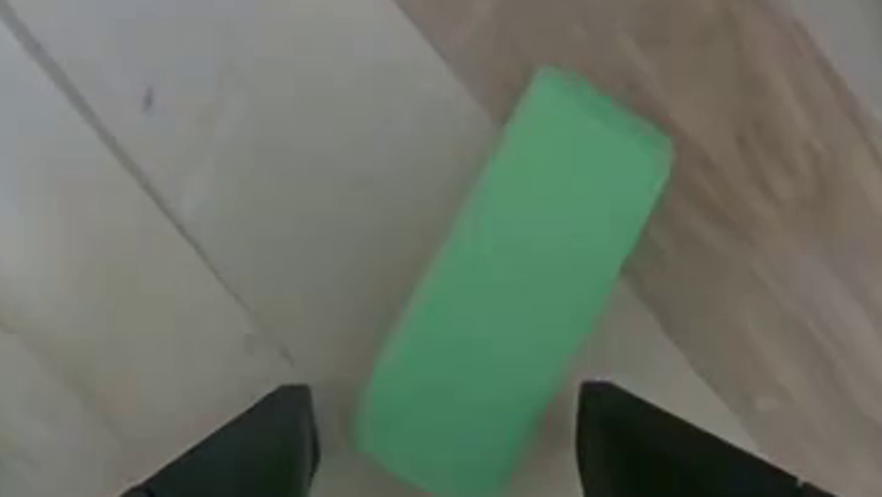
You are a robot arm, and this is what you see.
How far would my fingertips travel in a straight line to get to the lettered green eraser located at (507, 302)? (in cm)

2.0 centimetres

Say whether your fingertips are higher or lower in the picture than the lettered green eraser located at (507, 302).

lower

